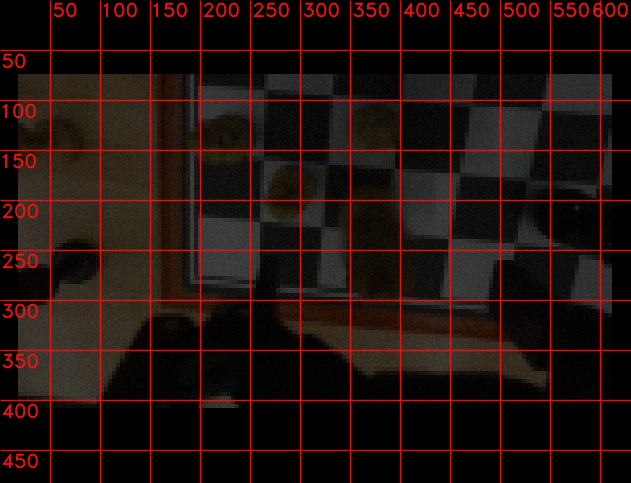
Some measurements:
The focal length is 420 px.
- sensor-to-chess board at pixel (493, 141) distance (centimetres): 23.8
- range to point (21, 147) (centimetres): 22.9
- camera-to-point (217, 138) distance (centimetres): 19.9
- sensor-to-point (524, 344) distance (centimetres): 14.2
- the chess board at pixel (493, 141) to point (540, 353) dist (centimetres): 14.3
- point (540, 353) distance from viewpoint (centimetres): 13.4
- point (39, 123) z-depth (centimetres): 26.4
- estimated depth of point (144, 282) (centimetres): 30.1
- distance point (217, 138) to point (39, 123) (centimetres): 14.7
